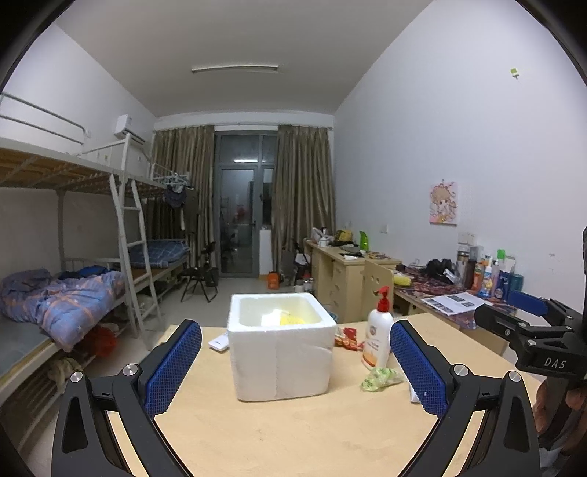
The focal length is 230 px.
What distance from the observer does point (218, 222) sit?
12.135 ft

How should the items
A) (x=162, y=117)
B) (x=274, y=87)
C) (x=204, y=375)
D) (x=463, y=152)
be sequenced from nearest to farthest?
(x=204, y=375), (x=463, y=152), (x=274, y=87), (x=162, y=117)

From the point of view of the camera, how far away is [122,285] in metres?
1.38

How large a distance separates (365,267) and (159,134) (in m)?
4.11

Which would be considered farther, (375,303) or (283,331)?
(375,303)

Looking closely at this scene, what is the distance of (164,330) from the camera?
1845mm

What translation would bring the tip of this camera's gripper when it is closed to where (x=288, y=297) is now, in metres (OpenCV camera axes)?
(-0.013, 0.058, 0.360)

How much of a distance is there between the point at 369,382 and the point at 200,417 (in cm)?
32.7

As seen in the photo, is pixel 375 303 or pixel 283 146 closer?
pixel 375 303

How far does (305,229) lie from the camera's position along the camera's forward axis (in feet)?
12.38

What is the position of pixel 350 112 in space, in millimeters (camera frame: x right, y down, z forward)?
(830, -2151, 2843)

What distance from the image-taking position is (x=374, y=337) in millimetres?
436

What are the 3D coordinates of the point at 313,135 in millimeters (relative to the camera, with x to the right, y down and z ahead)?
(331, -2108, 3581)

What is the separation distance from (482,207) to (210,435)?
1539mm

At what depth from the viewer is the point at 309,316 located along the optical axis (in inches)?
17.88

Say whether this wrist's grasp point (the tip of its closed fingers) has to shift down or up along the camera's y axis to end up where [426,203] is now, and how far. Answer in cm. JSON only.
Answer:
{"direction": "up", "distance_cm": 44.2}

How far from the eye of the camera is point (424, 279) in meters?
1.22

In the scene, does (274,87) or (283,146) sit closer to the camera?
(274,87)

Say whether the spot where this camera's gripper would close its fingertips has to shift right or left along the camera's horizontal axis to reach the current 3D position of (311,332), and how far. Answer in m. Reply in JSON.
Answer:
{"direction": "right", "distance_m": 0.026}

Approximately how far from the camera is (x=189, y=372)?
0.41 m

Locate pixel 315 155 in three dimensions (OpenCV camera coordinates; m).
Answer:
(0.357, -1.734, 3.635)

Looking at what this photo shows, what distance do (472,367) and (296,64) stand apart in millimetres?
3274

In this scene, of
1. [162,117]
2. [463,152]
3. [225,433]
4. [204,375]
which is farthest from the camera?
[162,117]

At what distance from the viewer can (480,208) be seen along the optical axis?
98.5cm

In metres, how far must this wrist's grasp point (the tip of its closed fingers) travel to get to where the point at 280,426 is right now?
0.29

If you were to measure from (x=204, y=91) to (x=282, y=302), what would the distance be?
365.6 cm

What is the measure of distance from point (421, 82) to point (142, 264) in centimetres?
362.1
